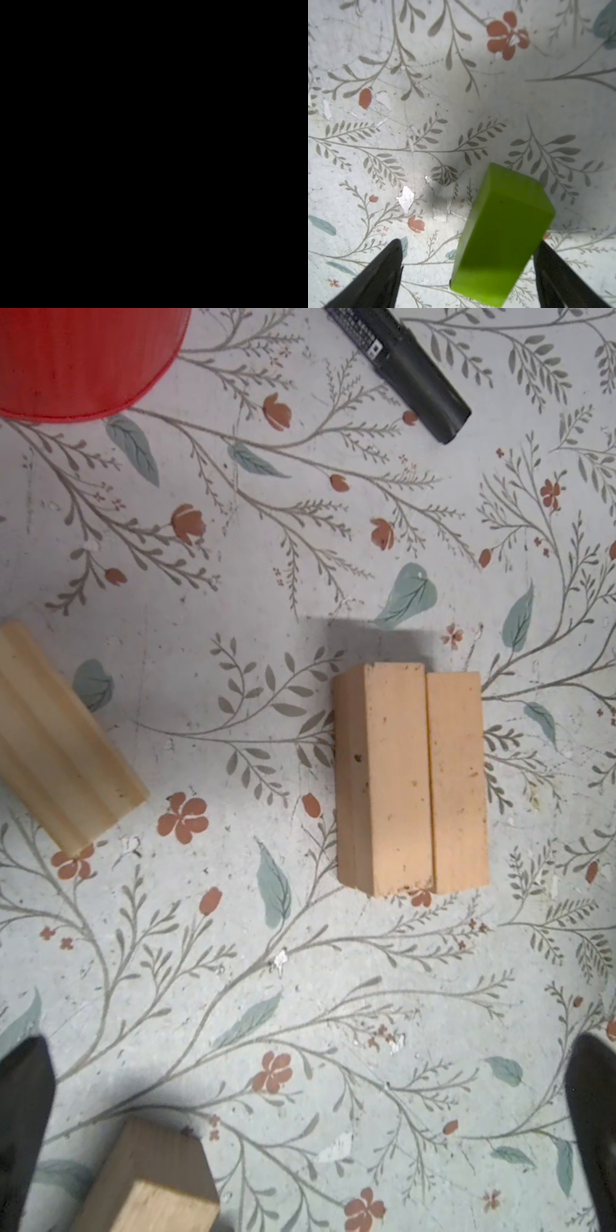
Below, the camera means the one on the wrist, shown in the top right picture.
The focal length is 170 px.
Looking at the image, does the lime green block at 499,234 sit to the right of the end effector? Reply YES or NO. YES
